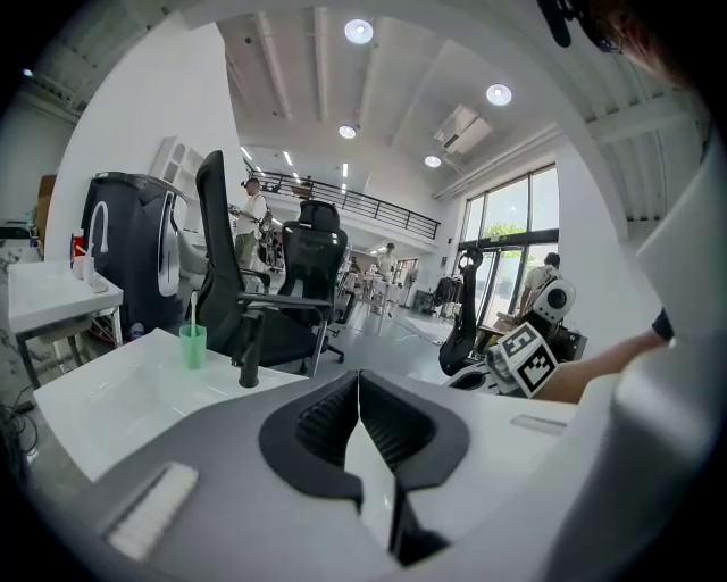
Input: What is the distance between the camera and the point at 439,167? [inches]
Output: It's about 206.0 in away.
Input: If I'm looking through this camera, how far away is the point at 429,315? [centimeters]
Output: Maybe 541.2 cm.
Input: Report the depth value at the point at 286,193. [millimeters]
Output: About 5336 mm.
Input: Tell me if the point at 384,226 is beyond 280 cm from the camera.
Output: yes
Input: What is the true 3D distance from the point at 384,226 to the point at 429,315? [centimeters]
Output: That's roughly 341.9 cm.
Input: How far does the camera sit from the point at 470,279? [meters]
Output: 0.906 m or so.
